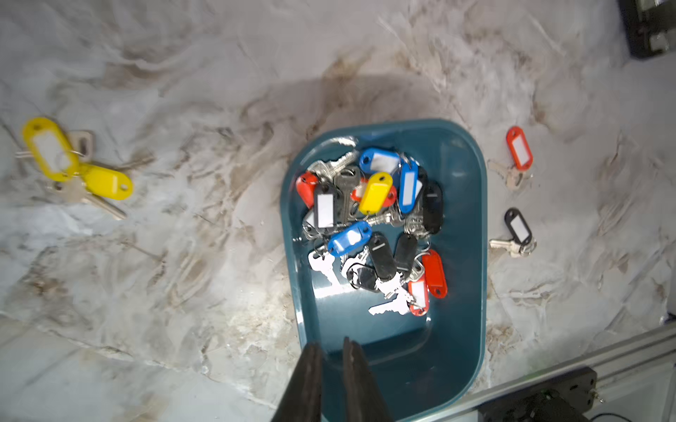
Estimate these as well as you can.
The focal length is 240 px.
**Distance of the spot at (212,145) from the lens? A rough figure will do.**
8 inches

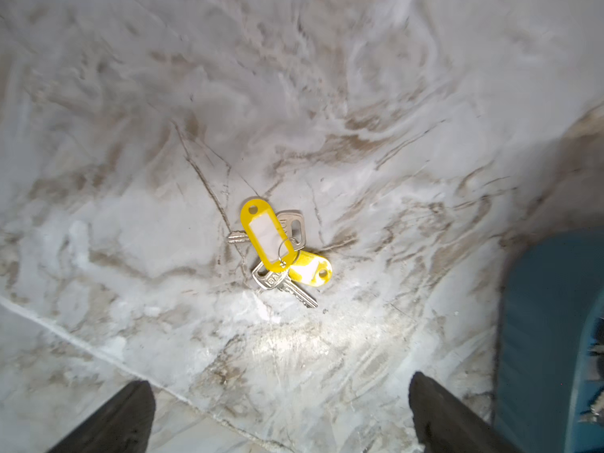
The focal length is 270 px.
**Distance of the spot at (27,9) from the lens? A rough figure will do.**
6 inches

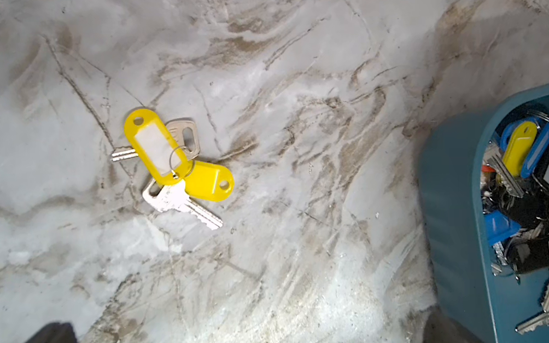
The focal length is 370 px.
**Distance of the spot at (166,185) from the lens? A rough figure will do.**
8 inches

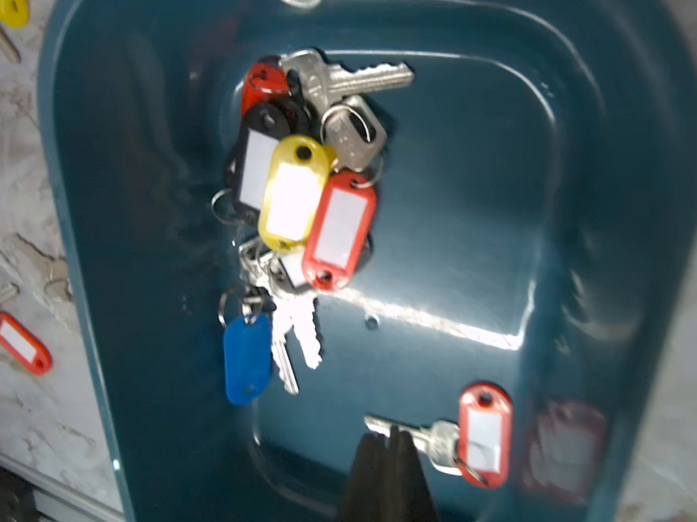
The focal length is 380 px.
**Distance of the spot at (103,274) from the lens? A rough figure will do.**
5 inches

